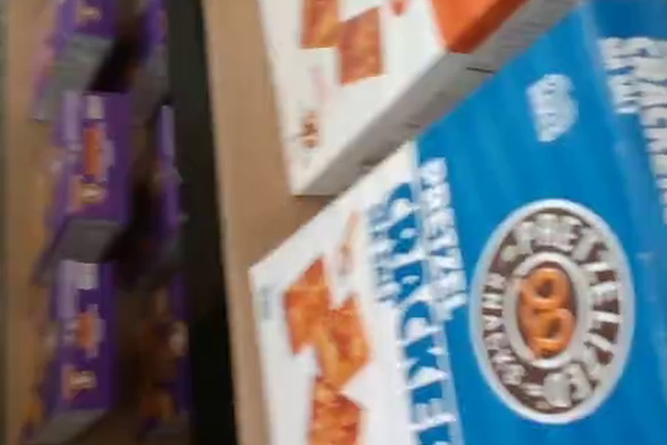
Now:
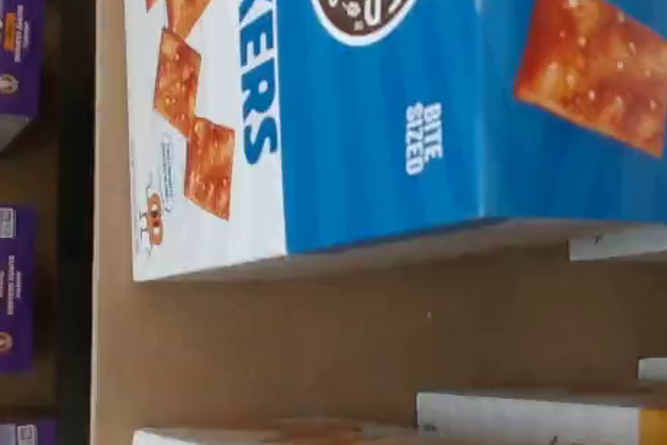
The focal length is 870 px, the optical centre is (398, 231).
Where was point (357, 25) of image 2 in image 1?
[541, 404]
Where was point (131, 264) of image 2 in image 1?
out of view
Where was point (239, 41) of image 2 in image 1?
[407, 401]
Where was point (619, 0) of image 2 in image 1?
out of view
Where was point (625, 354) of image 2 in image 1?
out of view
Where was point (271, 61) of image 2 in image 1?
[448, 424]
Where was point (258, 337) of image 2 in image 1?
out of view
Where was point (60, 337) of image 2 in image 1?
out of view
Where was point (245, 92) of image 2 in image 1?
out of view
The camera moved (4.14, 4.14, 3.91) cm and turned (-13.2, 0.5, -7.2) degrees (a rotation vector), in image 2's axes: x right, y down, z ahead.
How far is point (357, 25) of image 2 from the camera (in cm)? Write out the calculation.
In image 1: (541, 404)
Lens distortion: small
With the camera's turn undone = (541, 404) rotated by (13.2, -0.5, 7.2) degrees = (520, 217)
Parallax in y = 217 − 25 = 192 px
Pixels from centre = 217 − 231 = -14 px
Depth = (focal length × move down − pixels from centre × move ahead) ÷ parallax = (870 × 4.14 − (-14) × 3.91) ÷ 192 = (3601.8 − (-54.74)) ÷ 192 = 3656.54 ÷ 192 = 19.0 cm
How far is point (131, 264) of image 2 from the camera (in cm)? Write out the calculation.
In image 1: out of view, so can't triangulate
Depth ≈ 32.7 cm
